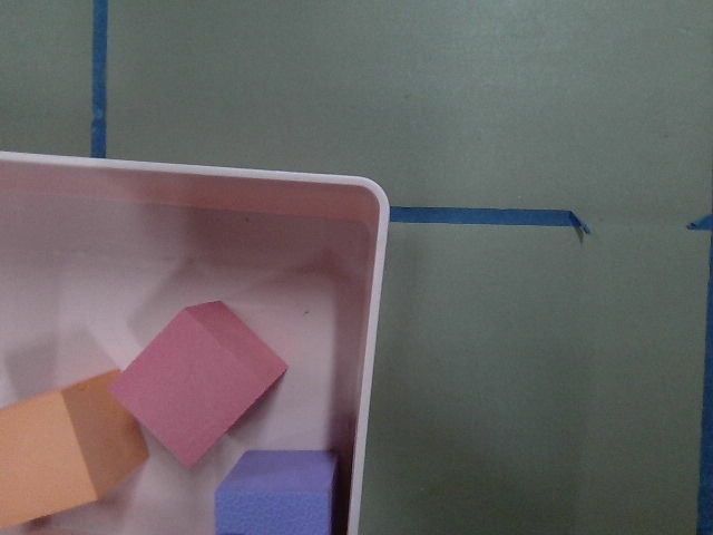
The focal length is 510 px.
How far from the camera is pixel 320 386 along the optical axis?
33.3 centimetres

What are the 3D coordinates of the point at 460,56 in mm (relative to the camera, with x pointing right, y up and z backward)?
(65, 133, -327)

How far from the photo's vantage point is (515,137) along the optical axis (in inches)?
12.79

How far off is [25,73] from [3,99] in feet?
0.08

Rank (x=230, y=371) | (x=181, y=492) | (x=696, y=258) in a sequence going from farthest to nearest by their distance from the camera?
(x=181, y=492), (x=696, y=258), (x=230, y=371)

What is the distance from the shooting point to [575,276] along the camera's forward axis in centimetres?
32.3

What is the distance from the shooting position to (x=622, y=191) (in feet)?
1.05

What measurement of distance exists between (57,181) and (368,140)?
18.3 cm

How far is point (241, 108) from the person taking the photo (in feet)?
1.10

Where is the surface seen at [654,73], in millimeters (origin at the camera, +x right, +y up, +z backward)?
(184, 120, -319)

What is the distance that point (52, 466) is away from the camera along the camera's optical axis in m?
0.28

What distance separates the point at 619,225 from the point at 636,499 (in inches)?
6.77

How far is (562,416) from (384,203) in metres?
0.19

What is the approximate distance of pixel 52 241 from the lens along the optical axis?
342mm

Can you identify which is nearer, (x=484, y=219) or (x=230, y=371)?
(x=230, y=371)

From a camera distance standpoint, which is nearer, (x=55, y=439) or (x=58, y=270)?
(x=55, y=439)

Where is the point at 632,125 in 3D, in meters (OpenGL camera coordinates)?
(0.171, 0.087, -0.320)

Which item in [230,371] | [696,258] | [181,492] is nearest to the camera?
[230,371]

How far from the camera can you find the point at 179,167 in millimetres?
234

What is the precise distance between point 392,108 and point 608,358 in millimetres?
208

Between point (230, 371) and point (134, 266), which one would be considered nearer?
point (230, 371)

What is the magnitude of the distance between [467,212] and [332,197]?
0.10 meters

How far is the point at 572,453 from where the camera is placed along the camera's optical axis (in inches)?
12.75
